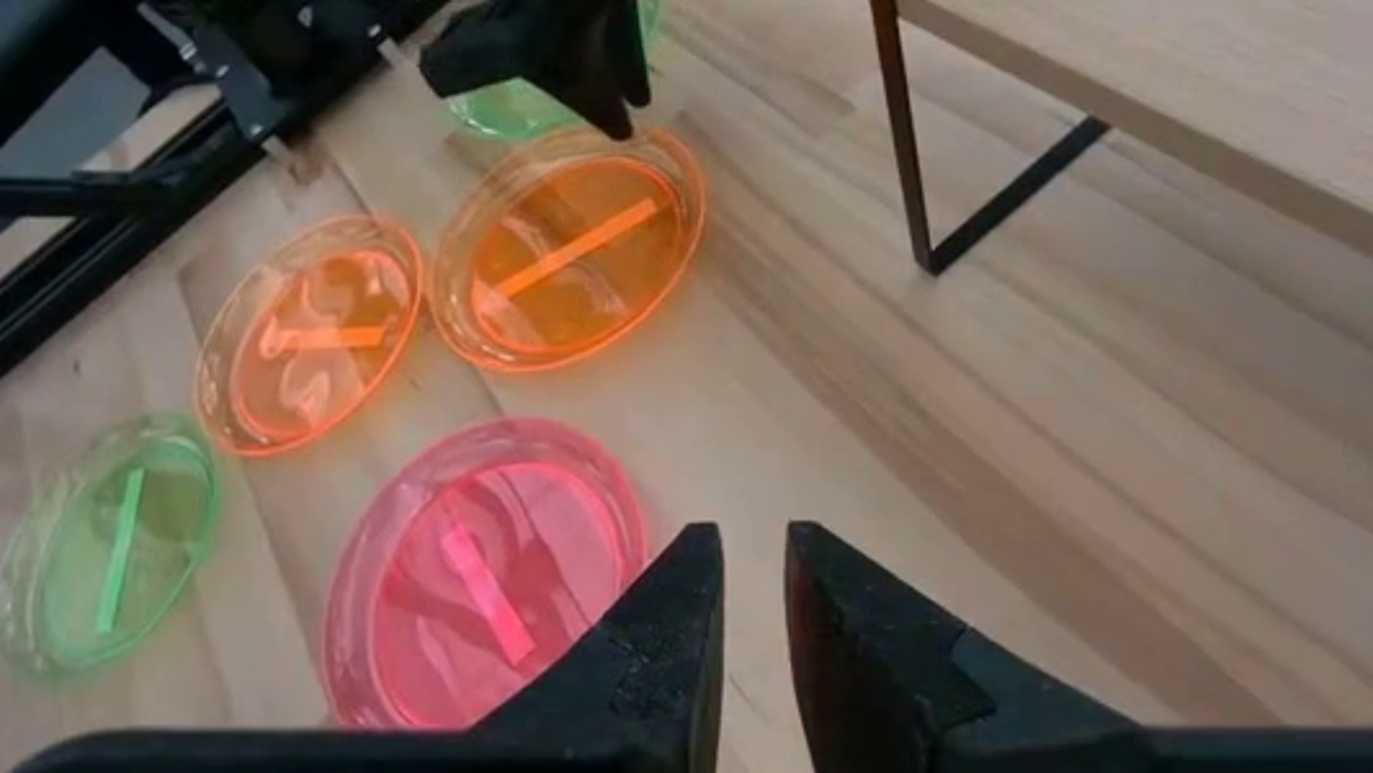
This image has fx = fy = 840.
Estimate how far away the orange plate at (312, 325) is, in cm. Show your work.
Actual size ≈ 15.9 cm
Edges: (213, 431), (408, 236)
Size in pixels = √((408 − 213)² + (431 − 236)²) = 276 px
Depth = focal length × actual size ÷ size in pixels = 840 × 15.9 ÷ 276 = 48.4 cm
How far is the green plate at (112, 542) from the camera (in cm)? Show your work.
Actual size ≈ 15.5 cm
Edges: (11, 658), (205, 441)
Size in pixels = √((205 − 11)² + (658 − 441)²) = 291 px
Depth = focal length × actual size ÷ size in pixels = 840 × 15.5 ÷ 291 = 44.7 cm
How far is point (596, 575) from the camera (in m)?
0.346
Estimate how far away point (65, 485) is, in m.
0.508
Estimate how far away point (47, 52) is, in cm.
74.5
